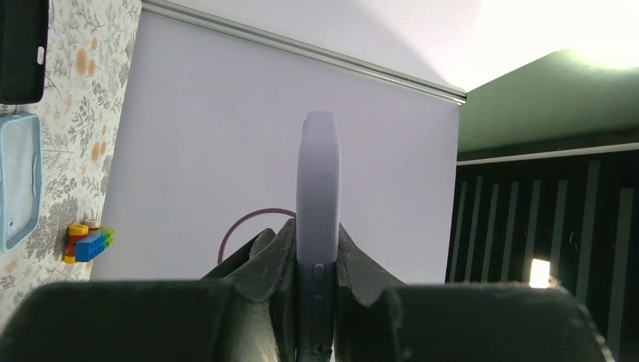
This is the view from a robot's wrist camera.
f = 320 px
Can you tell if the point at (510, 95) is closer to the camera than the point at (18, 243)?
No

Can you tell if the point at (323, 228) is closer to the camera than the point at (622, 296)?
Yes

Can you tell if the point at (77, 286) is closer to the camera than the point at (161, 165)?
Yes

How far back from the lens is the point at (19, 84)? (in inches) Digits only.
13.5

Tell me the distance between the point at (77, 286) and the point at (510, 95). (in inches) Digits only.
64.0

